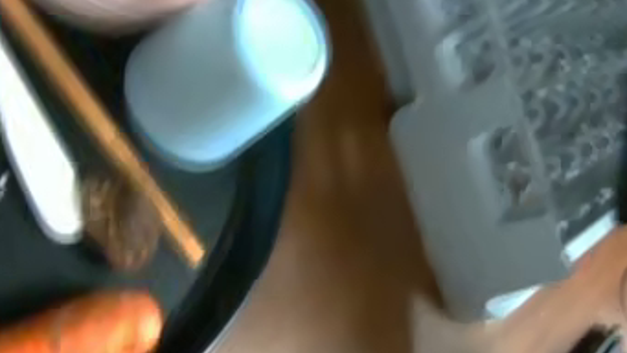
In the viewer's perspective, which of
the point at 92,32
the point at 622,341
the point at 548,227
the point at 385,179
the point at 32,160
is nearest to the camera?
the point at 32,160

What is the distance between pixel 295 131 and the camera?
375 millimetres

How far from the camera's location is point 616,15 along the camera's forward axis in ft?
1.766

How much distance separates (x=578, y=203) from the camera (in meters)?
0.400

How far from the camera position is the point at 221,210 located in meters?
0.327

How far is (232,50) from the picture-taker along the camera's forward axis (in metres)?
0.269

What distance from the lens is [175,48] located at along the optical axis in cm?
29.3

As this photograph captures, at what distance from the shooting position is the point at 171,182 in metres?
0.312

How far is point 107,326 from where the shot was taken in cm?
24.6

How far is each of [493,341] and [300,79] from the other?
0.295 meters

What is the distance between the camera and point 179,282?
30.1 cm

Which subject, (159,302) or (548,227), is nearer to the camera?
(159,302)

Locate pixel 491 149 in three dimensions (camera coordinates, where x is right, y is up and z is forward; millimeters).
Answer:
(120, 18, 397)

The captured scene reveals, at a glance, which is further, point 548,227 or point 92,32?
point 548,227

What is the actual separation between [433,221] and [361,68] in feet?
0.398

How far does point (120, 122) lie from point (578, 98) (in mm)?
325

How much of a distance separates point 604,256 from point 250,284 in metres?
0.464

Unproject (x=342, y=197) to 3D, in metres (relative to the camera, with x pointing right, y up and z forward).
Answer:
(0.020, -0.014, 0.391)

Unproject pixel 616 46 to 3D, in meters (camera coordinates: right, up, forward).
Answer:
(0.268, 0.114, 0.519)

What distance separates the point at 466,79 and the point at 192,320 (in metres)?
0.239

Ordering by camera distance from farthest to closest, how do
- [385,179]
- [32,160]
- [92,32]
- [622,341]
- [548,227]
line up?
[622,341] → [385,179] → [548,227] → [92,32] → [32,160]

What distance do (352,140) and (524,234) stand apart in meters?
0.132
